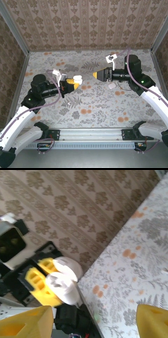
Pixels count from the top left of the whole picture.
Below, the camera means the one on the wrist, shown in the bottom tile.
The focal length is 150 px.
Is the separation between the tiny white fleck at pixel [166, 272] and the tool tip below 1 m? yes
